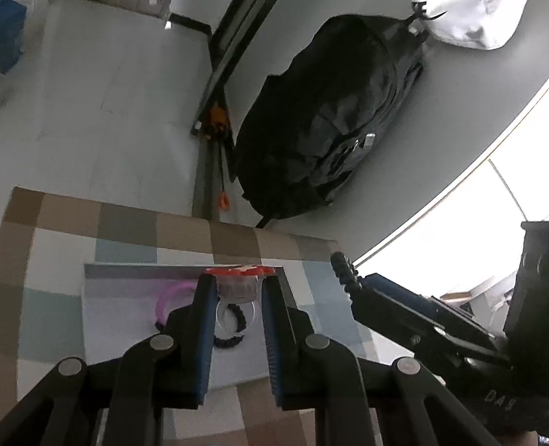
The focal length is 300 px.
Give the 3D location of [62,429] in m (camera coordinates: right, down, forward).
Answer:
(-0.043, 0.046, 0.041)

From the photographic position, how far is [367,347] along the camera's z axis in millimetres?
368

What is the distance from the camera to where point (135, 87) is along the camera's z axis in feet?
3.654

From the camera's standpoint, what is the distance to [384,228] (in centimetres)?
51.7

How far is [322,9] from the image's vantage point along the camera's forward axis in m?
0.766

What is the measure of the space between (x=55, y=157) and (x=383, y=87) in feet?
2.875

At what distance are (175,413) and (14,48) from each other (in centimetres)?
135.2

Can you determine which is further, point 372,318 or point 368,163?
point 368,163

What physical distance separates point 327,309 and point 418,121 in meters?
0.358

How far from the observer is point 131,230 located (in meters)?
0.283

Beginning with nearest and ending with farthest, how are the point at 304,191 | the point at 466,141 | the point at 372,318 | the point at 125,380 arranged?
the point at 125,380 < the point at 372,318 < the point at 466,141 < the point at 304,191

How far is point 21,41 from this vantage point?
0.722m

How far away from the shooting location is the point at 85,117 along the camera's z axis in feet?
2.831

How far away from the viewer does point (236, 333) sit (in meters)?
0.278

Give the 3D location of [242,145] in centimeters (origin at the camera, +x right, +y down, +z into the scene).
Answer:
(-7.0, -17.4, 65.5)

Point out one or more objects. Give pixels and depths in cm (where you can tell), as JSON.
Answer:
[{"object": "grey box", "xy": [119, 319], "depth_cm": 22.1}, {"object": "purple bracelet", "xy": [166, 302]}, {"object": "checked cloth", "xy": [9, 293], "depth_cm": 16.9}, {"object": "black backpack", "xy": [325, 113], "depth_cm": 46.4}, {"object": "black beaded bracelet", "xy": [232, 335]}]

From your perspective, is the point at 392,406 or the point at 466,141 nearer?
the point at 392,406

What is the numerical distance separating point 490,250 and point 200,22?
2.353 meters
